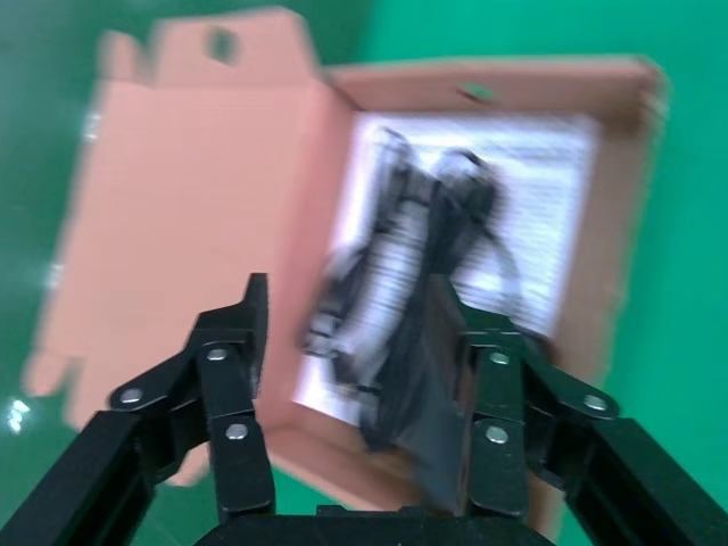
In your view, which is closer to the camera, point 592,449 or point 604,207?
point 592,449

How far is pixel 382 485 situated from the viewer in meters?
0.33

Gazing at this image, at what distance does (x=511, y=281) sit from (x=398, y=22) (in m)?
0.24

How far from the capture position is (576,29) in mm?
340

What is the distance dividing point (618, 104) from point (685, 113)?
37 millimetres

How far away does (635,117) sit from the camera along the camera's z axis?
30.5 cm

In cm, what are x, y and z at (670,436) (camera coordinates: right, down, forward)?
(16.0, 8.6, 27.2)

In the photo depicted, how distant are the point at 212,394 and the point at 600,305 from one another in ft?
0.84

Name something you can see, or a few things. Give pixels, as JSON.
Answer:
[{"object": "cable", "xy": [428, 205]}]

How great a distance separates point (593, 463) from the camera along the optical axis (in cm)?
10.5

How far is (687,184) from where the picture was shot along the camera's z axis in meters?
0.29

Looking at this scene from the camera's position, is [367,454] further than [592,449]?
Yes

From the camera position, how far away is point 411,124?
37.9 centimetres

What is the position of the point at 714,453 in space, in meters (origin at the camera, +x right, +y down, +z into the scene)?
(0.176, 0.091, 0.262)

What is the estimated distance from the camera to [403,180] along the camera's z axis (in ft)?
1.21

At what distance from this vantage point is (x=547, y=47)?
347mm

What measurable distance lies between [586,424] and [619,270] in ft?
0.71

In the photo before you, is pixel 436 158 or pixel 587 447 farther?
pixel 436 158
